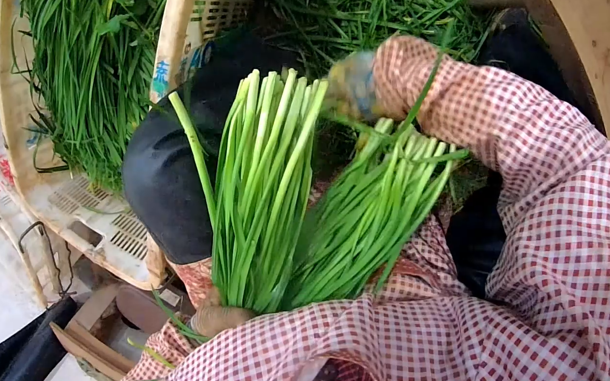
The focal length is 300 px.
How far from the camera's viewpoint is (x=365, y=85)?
11.33 inches

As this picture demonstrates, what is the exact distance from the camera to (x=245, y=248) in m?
0.232

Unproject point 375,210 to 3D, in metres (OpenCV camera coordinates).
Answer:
(0.064, 0.019, 0.265)

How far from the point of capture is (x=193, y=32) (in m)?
0.321

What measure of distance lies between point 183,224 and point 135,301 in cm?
65.6

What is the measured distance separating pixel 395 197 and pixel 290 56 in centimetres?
35.8

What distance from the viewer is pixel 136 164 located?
23.2 cm

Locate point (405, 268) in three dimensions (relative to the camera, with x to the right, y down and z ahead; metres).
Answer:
(0.103, 0.082, 0.287)

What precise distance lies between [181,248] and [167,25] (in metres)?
0.233

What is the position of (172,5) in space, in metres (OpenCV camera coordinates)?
(-0.135, -0.186, 0.236)

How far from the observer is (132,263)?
0.546 meters

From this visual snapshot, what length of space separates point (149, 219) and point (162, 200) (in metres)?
0.032

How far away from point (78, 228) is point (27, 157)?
0.505 meters

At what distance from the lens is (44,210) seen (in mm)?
535

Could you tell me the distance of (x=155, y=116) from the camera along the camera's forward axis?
25.7 centimetres

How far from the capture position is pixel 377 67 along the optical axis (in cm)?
26.3

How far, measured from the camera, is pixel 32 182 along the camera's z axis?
51.1 centimetres

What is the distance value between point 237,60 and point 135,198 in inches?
11.09
